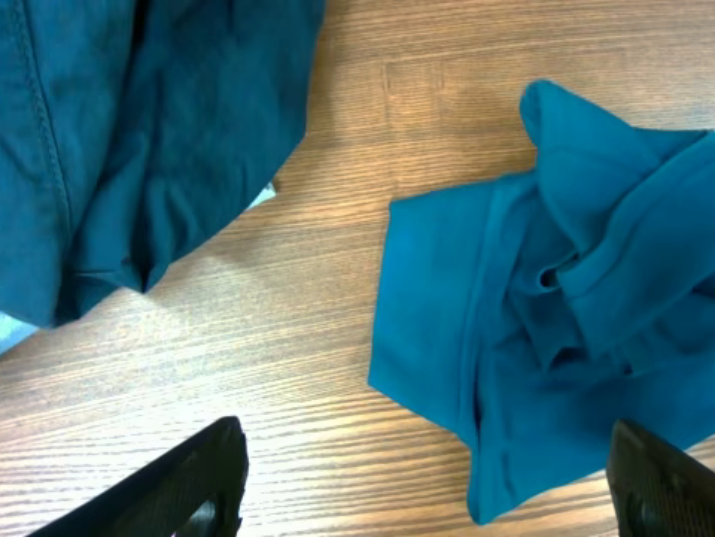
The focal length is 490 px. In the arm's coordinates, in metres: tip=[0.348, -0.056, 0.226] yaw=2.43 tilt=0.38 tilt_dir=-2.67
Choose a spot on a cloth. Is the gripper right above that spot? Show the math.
Cloth: at (130, 99)
Spot straight below the gripper: (377, 282)
Offset right in the image ≈ -0.107 m
Offset up in the image ≈ 0.092 m
Image right, in the arm's axes = (cos(yaw), sin(yaw)) = (cos(2.43), sin(2.43)) = (-0.757, 0.653)
Image up, in the arm's axes = (-sin(yaw), cos(yaw)) = (-0.653, -0.757)
Move = offset right × image right + offset up × image up = -0.107 × (-0.757, 0.653) + 0.092 × (-0.653, -0.757) = (0.021, -0.140) m
Goal = tip + move = (0.348, -0.056) + (0.021, -0.140) = (0.369, -0.196) m
Distance to move = √(0.021² + (-0.140)²) = 0.142 m
Lined up (within 0.02 m)? 0.142 ≥ 0.02, so no
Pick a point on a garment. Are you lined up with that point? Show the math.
Garment: at (657, 284)
Spot straight below the gripper: (377, 282)
Offset right in the image ≈ 0.196 m
Offset up in the image ≈ -0.002 m
Image right, in the arm's axes = (cos(yaw), sin(yaw)) = (cos(2.43), sin(2.43)) = (-0.757, 0.653)
Image up, in the arm's axes = (-sin(yaw), cos(yaw)) = (-0.653, -0.757)
Move = offset right × image right + offset up × image up = 0.196 × (-0.757, 0.653) + (-0.002) × (-0.653, -0.757) = (-0.147, 0.130) m
Goal = tip + move = (0.348, -0.056) + (-0.147, 0.130) = (0.201, 0.074) m
Distance to move = √((-0.147)² + 0.130²) = 0.196 m
Lined up (within 0.02 m)? 0.196 ≥ 0.02, so no
